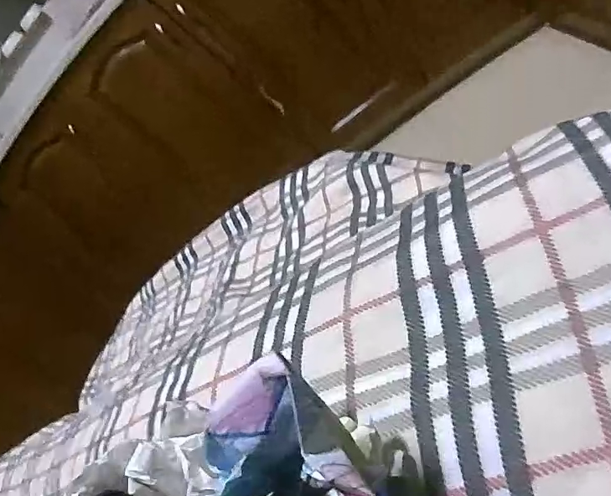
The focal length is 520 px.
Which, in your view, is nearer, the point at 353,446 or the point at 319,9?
the point at 353,446

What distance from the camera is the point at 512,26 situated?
120.9 cm

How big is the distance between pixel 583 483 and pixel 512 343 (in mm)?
47

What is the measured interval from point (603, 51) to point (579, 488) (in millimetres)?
1176

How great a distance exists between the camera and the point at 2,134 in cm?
173.0

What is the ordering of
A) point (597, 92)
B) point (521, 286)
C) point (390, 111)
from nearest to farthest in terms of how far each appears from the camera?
point (521, 286) < point (597, 92) < point (390, 111)

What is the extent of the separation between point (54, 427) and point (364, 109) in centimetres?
113.0

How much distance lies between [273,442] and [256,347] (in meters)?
0.103

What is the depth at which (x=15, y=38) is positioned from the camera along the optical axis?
1.592 m

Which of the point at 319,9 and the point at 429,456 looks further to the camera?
the point at 319,9

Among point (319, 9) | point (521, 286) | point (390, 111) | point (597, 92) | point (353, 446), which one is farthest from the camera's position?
point (390, 111)

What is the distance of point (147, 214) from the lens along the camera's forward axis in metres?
1.408

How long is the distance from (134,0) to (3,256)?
0.723m

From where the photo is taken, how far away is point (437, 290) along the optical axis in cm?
16.9

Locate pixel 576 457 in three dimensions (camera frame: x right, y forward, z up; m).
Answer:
(0.064, 0.102, -0.047)

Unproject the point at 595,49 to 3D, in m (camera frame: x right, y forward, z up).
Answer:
(0.639, 0.988, 0.490)

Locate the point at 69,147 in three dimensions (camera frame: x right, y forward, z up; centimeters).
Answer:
(-63.2, 127.8, 29.7)

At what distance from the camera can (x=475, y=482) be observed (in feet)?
0.385

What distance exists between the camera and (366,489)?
107 mm

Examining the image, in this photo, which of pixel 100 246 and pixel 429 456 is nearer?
pixel 429 456

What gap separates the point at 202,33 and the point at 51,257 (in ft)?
2.391

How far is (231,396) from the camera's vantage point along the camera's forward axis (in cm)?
13.2

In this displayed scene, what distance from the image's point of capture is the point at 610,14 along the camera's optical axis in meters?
0.821
